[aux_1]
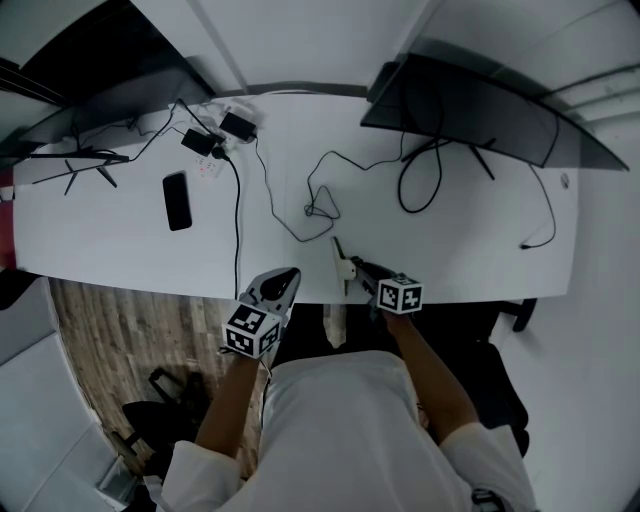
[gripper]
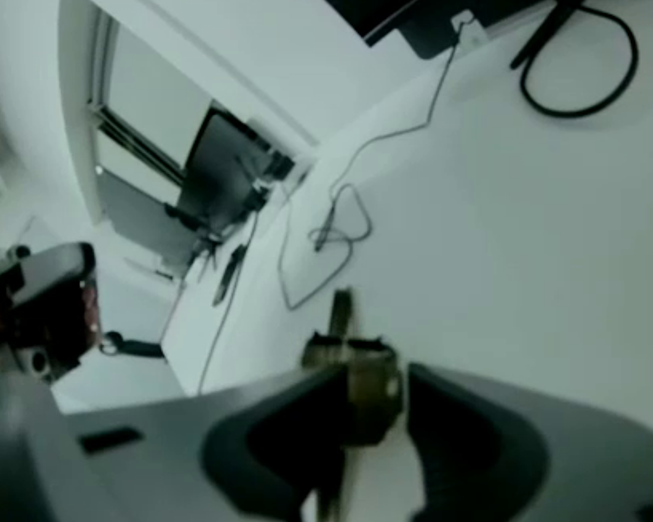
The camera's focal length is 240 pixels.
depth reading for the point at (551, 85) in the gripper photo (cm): 11.8
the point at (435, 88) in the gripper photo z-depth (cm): 27.3
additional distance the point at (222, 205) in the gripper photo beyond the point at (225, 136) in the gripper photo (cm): 29.5
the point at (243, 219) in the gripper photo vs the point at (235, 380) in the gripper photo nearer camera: point at (235, 380) in the gripper photo
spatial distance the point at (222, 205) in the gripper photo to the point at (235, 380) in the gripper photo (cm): 72.5
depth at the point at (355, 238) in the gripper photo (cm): 24.0
